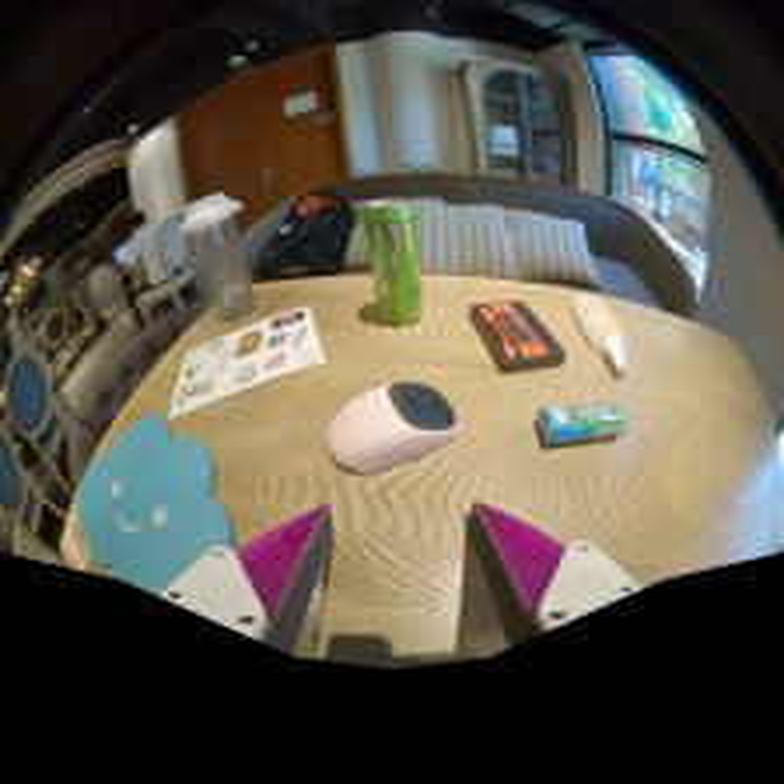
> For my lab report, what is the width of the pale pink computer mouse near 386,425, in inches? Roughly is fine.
2 inches
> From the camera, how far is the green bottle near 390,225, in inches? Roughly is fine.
11 inches
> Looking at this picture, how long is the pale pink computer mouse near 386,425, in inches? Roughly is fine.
4 inches
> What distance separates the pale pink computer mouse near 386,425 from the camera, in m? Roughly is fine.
0.23 meters
